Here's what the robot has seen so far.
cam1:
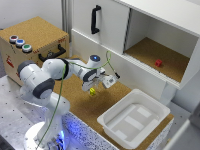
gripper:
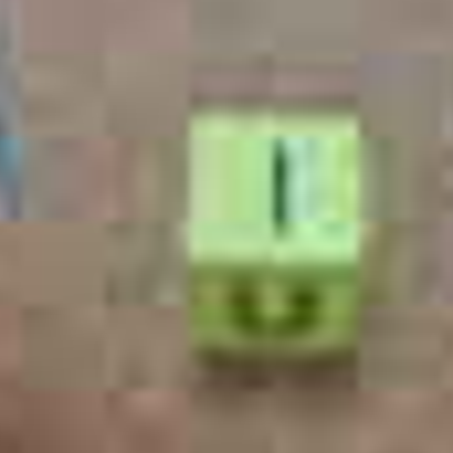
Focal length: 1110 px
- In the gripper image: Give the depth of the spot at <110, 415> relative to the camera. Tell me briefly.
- The camera is 9 inches from the spot at <110, 415>.
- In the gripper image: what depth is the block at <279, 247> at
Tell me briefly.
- Around 8 inches.
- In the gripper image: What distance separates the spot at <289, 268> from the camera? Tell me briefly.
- Somewhere near 8 inches.
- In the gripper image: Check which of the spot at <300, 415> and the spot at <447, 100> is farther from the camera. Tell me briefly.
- The spot at <447, 100> sits farther back.
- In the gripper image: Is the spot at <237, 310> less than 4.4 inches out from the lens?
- no
